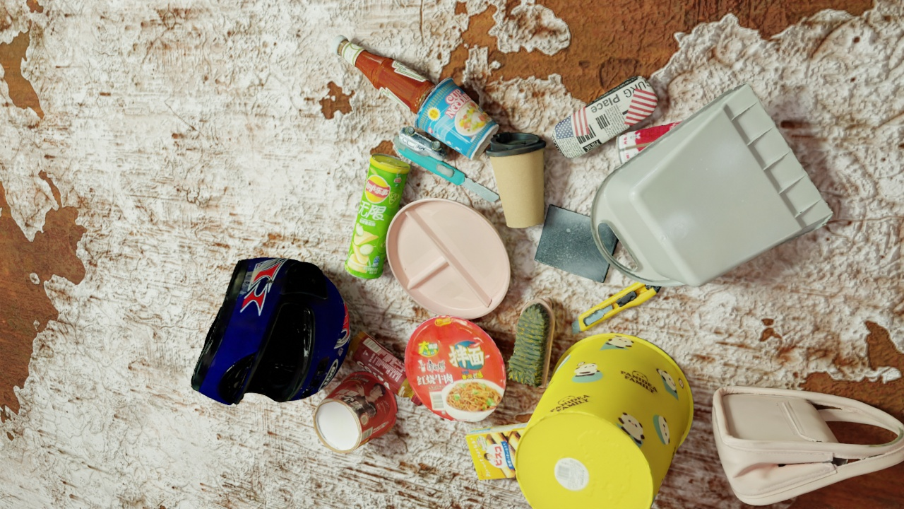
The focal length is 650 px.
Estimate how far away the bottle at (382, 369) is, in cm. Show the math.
Edge pixels: (350, 349), (421, 402)
Real size across the view ≈ 16.7 cm
Apparent size = √((421 − 350)² + (402 − 349)²) = 89 px
Depth = focal length × real size / apparent size = 650 × 16.7 / 89 = 122.0 cm
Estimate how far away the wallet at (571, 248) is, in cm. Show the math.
Edge pixels: (544, 222), (616, 246)
Real size across the view ≈ 12.0 cm
Apparent size = √((616 − 544)² + (246 − 222)²) = 76 px
Depth = focal length × real size / apparent size = 650 × 12.0 / 76 = 102.6 cm
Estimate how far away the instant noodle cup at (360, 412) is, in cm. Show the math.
Edge pixels: (325, 446), (385, 385)
Real size across the view ≈ 16.2 cm
Apparent size = √((385 − 325)² + (446 − 385)²) = 86 px
Depth = focal length × real size / apparent size = 650 × 16.2 / 86 = 122.4 cm
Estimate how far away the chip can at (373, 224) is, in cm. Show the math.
Edge pixels: (391, 155), (360, 278)
Real size across the view ≈ 22.3 cm
Apparent size = √((391 − 360)² + (278 − 155)²) = 127 px
Depth = focal length × real size / apparent size = 650 × 22.3 / 127 = 114.1 cm
